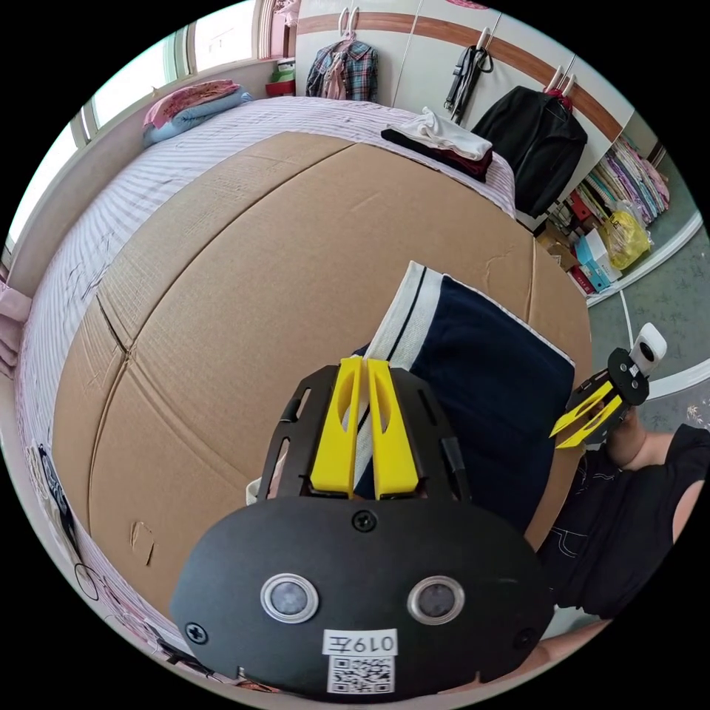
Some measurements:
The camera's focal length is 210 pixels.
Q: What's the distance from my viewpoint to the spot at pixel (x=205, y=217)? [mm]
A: 286 mm
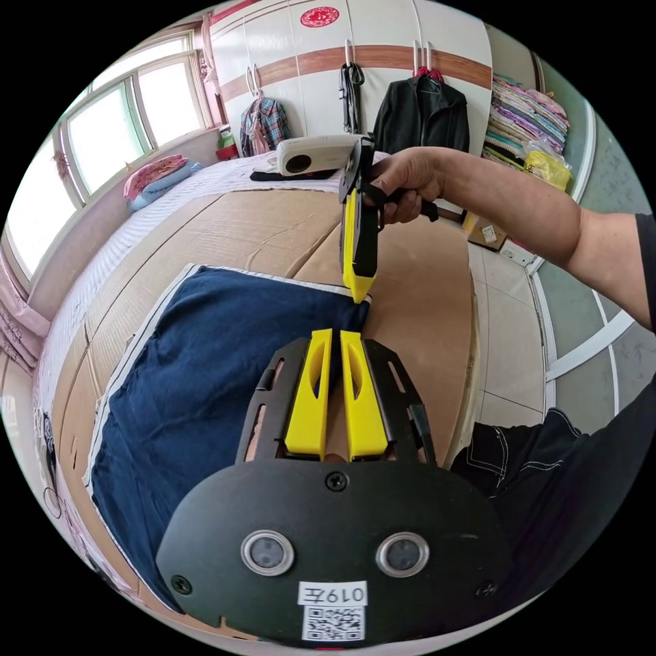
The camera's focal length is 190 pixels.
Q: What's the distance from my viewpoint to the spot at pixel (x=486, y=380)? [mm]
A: 834 mm
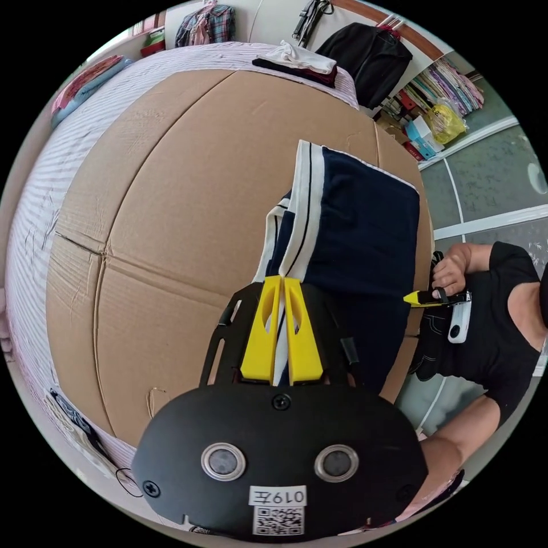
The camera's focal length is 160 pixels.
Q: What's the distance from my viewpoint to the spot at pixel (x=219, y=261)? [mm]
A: 251 mm
